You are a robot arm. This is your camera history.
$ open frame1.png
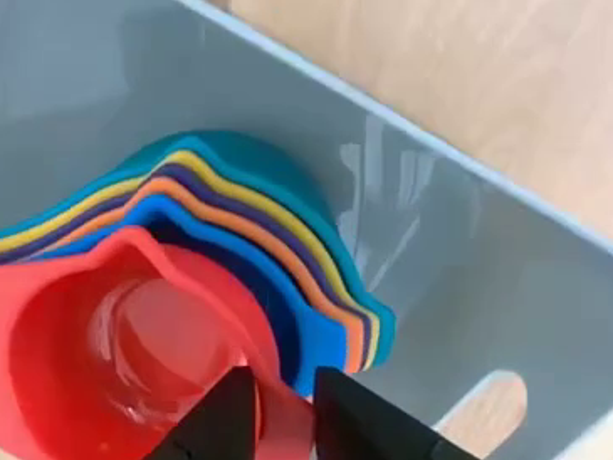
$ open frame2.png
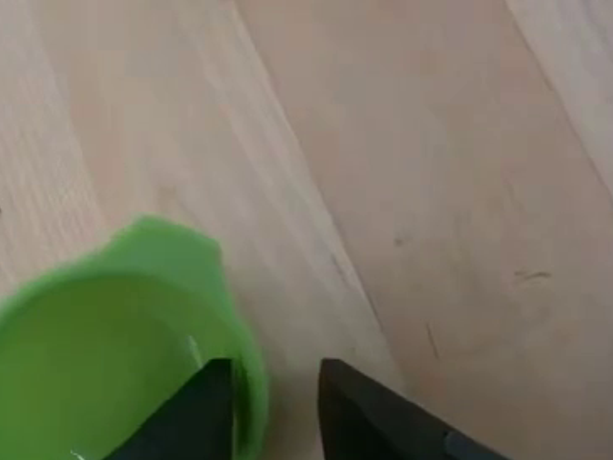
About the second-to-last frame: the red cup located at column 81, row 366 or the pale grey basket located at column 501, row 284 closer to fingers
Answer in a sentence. Weighing the red cup located at column 81, row 366 against the pale grey basket located at column 501, row 284, the one closer to the hand is the red cup.
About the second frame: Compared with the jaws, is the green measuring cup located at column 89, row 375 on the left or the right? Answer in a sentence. To reach the green measuring cup located at column 89, row 375, the hand has to go left.
